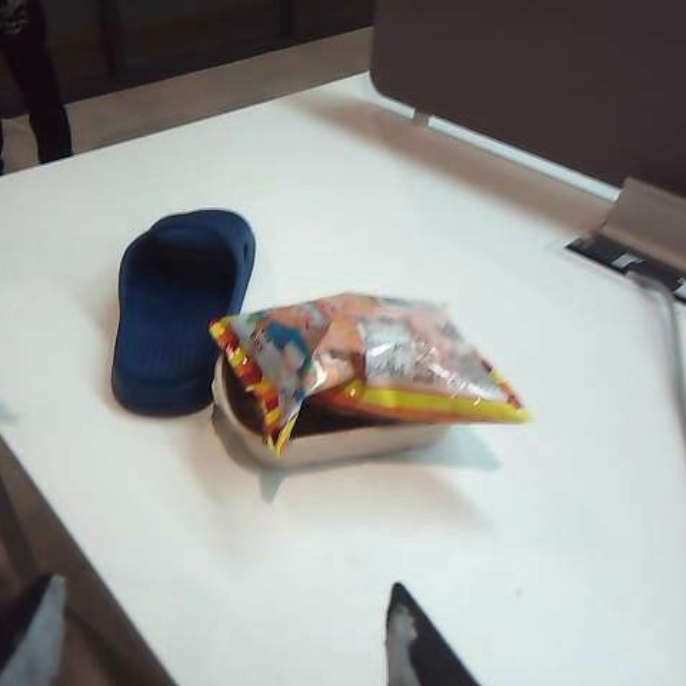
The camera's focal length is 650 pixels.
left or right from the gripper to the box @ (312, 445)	right
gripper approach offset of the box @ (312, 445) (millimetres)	267
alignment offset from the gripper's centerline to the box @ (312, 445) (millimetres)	right by 22, down by 200
